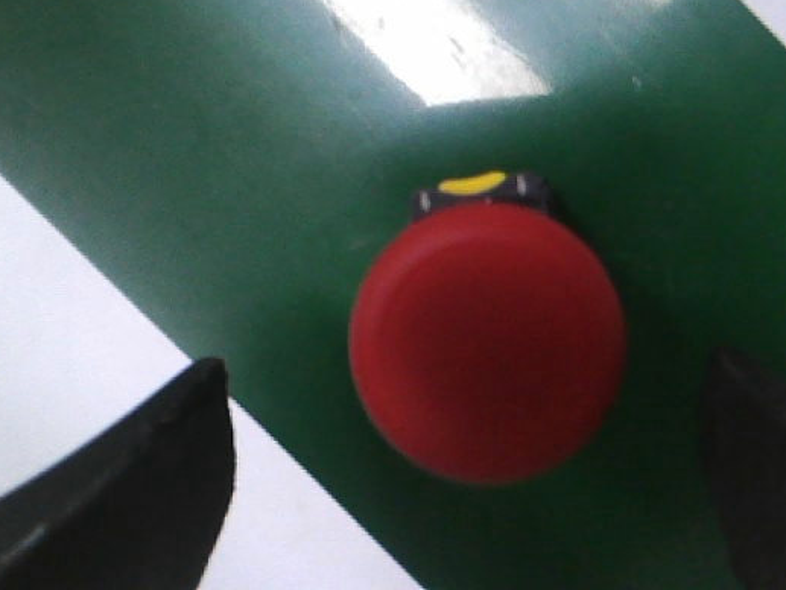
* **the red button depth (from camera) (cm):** 11.1
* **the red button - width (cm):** 4.3
